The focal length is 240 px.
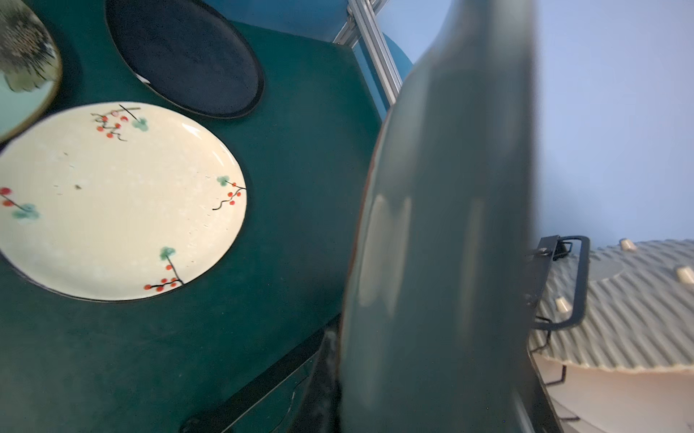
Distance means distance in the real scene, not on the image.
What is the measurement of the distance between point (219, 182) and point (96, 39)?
0.658 ft

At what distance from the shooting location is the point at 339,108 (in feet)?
1.605

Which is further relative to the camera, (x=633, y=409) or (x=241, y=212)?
(x=241, y=212)

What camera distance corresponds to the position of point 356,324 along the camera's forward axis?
0.073 m

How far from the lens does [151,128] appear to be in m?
0.278

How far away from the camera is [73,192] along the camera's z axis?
0.230 meters

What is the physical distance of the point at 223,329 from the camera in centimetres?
27.2

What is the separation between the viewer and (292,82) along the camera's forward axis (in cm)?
43.6

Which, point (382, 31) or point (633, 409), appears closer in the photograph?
point (633, 409)

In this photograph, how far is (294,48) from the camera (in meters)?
0.464

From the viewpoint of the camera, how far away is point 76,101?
0.255 meters

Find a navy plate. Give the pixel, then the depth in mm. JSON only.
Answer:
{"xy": [183, 56], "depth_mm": 327}

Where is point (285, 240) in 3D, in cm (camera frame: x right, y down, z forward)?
(-8.9, 5.5, 34.4)

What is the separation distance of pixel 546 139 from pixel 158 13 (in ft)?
1.896

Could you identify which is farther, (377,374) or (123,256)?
(123,256)

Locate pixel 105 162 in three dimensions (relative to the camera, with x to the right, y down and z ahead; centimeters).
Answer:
(-24.9, -3.4, 24.9)

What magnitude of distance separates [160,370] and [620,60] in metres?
0.620

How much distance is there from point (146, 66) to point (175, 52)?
4.4 cm
